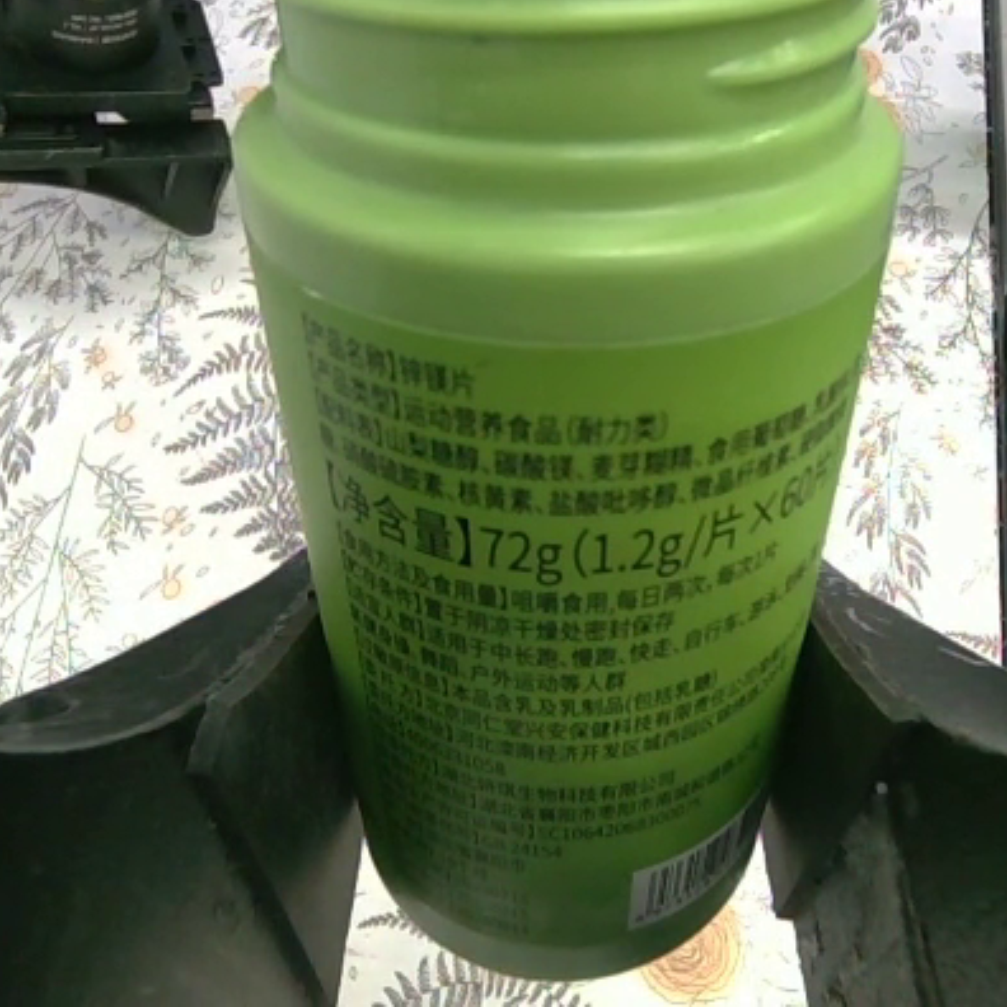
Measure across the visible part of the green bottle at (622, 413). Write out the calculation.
True span ≈ 4.3 cm
Endpoints: (283, 413), (850, 413)
Span in pixels = 850 - 283 = 567 px
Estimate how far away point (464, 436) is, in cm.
6.5
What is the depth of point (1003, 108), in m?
0.532
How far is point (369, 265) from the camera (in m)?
0.061
